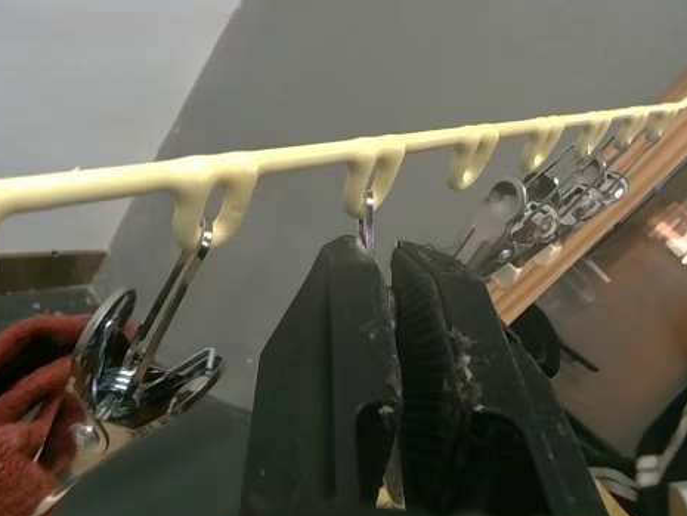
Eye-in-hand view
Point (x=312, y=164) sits ten centimetres from the camera.
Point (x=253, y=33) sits eighty-three centimetres from the camera.
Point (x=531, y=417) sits seven centimetres from the camera.
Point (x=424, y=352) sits eight centimetres from the camera.
